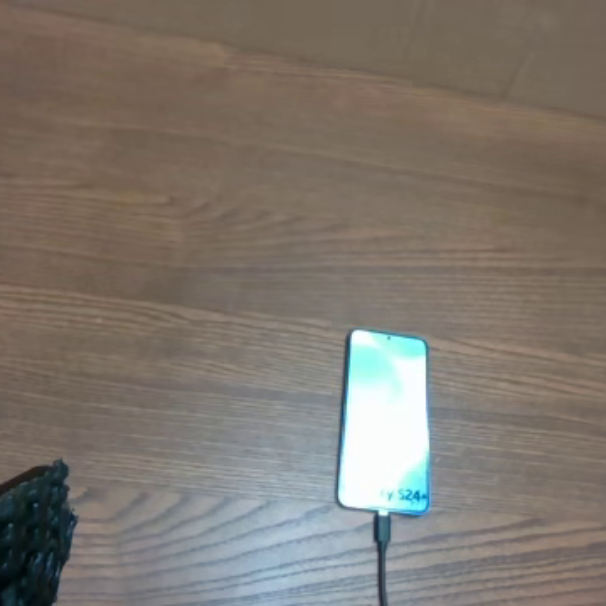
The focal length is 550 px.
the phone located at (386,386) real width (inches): 3
